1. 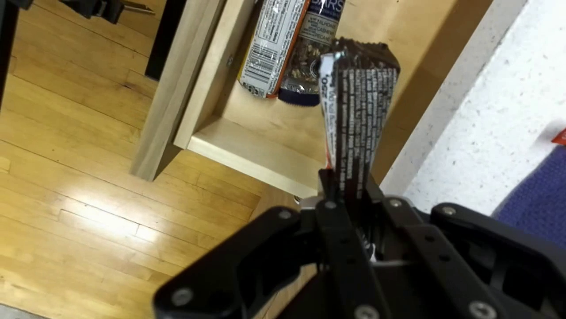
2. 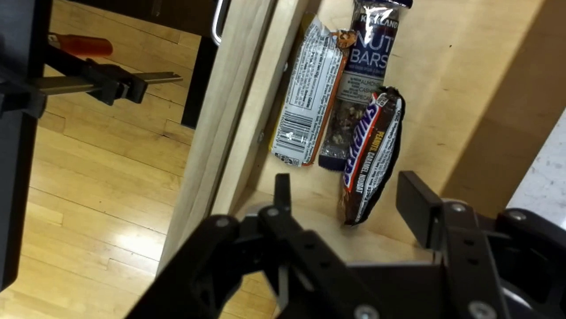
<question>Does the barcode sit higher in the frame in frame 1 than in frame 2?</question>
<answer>Yes.</answer>
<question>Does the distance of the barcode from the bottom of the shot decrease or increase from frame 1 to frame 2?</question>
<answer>Decrease.</answer>
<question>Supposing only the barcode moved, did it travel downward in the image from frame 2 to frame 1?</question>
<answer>No.</answer>
